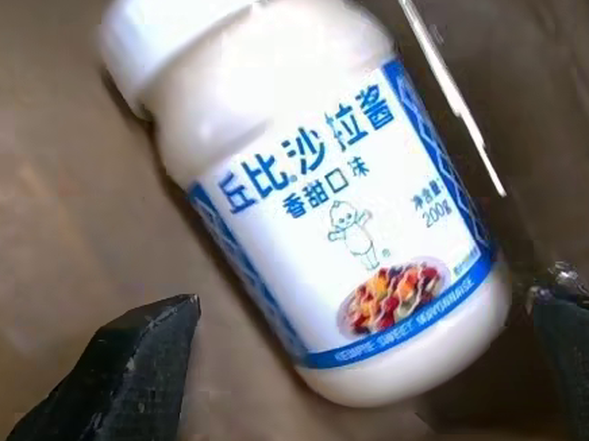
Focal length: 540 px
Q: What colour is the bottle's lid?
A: White.
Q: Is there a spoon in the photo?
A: No, there isn't one.
Q: What's the camera depth reading for point (274, 417)?
A: approx. 11.0 cm
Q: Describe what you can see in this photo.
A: A white bottle of Kewpie sweet mayonnaise with a blue and white label lies at an angle on a plain brown surface. The label has Chinese writing, a small baby figure and a picture of a plate of food. Dark gripper fingers show at the lower left and right edges.
Q: How far off is point (22, 425) from whoever took this picture?
A: approx. 6.3 cm
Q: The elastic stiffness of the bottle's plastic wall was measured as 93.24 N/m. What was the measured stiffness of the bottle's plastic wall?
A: It was measured as 93.24 N/m.
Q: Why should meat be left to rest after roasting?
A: Resting lets the juices settle back into the meat, so less runs out when it is cut.
